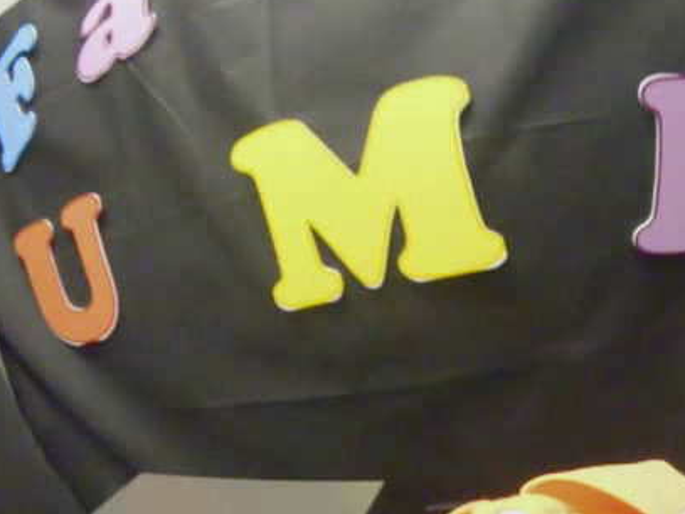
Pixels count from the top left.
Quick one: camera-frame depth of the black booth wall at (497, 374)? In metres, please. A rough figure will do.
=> 0.76
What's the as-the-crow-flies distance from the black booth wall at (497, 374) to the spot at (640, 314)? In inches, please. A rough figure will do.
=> 9
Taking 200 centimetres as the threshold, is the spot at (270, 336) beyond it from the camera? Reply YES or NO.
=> NO
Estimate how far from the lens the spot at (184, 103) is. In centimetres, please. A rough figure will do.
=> 87
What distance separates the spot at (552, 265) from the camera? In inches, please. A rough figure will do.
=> 28
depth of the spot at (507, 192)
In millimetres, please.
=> 713
